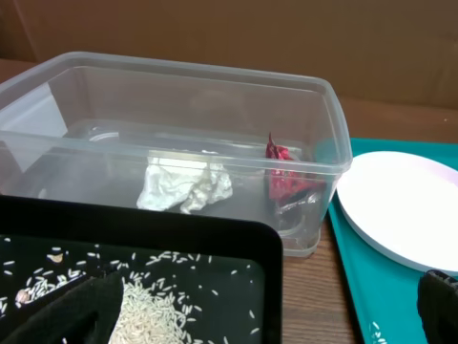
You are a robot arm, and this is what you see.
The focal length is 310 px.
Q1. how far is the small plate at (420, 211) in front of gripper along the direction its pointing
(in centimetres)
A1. Roughly 22.7 centimetres.

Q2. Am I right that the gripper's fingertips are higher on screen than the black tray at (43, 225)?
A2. No.

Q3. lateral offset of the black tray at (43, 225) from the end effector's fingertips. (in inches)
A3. Left by 7.8 inches.

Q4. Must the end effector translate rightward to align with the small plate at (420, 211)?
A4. Yes.

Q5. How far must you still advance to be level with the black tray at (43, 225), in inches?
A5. Roughly 5.9 inches.

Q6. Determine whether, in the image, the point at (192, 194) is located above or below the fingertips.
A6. Above.

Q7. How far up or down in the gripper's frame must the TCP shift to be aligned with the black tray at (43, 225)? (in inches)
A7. Down by 3.4 inches.

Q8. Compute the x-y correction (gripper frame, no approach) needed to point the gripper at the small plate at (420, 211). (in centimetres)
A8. Right by 16.9 centimetres and down by 12.3 centimetres.

